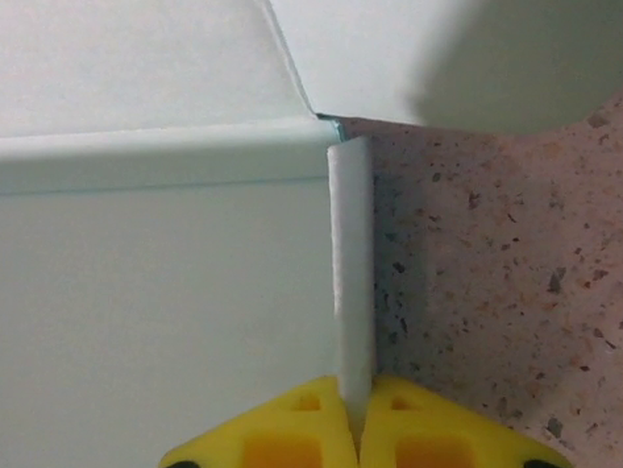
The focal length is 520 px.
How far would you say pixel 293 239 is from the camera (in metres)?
0.126

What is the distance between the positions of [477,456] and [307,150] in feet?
0.239

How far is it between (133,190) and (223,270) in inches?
1.25

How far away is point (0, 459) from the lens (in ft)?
0.482

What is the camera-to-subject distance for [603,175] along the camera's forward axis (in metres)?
0.106

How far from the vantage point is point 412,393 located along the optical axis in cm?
8.3

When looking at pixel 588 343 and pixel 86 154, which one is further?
pixel 86 154

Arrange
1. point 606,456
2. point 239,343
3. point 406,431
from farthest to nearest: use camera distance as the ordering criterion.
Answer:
point 239,343 → point 606,456 → point 406,431

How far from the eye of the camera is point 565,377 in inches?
4.31

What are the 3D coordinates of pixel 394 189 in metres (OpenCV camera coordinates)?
(0.020, -0.011, 0.121)

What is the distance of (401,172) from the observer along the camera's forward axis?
121 mm

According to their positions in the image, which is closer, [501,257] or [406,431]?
[406,431]

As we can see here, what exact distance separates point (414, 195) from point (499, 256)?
0.078 feet

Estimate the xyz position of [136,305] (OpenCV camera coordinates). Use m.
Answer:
(-0.045, 0.018, 0.136)

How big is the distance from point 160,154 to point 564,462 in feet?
0.341

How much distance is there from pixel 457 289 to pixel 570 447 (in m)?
0.042

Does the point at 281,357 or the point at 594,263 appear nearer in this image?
the point at 594,263

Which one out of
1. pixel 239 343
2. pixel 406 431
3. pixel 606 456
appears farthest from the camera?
pixel 239 343

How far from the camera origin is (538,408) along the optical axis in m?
0.111

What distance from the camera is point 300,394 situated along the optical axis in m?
0.084

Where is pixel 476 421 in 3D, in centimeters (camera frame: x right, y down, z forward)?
(2.3, 2.7, 7.3)

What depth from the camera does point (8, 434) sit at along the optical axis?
0.146 m

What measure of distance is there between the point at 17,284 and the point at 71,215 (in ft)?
0.081
